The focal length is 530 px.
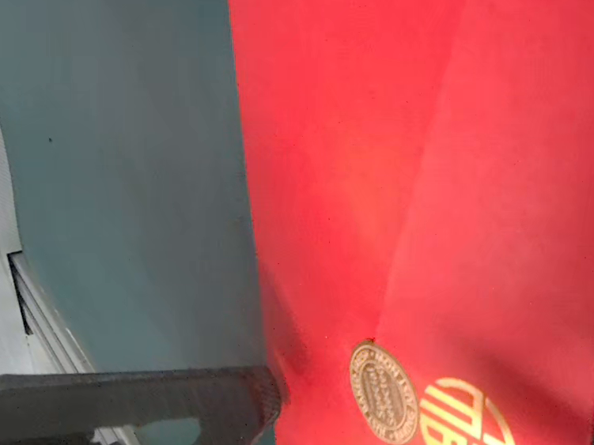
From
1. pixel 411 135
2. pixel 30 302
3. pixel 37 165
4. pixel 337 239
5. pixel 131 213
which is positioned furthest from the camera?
pixel 30 302

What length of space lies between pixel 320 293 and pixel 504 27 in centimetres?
8.1

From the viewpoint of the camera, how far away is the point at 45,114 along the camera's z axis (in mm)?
322

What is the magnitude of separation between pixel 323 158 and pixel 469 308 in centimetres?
4.9

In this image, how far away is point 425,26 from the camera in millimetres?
93

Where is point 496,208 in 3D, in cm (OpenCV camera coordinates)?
(3.5, -0.2, 8.8)

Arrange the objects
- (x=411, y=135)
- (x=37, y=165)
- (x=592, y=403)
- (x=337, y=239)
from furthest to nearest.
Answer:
(x=37, y=165)
(x=337, y=239)
(x=411, y=135)
(x=592, y=403)

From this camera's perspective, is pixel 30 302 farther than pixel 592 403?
Yes

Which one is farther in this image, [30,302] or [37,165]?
[30,302]

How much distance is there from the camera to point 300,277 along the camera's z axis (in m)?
0.149

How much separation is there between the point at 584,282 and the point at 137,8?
16.7 centimetres

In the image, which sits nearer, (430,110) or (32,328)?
(430,110)

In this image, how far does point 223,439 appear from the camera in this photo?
143 mm

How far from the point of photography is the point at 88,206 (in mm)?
300

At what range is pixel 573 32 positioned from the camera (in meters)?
0.071

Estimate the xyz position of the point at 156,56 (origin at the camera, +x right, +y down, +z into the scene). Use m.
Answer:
(-0.042, -0.050, 0.191)

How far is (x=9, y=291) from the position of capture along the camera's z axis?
514mm

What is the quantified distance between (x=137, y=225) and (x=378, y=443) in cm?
14.8

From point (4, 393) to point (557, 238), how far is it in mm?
119

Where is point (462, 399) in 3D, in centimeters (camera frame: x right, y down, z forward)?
(3.5, 3.5, 10.5)

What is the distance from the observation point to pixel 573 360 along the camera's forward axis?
81 mm

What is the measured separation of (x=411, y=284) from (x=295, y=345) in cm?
5.8

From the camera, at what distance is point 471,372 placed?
0.102 m
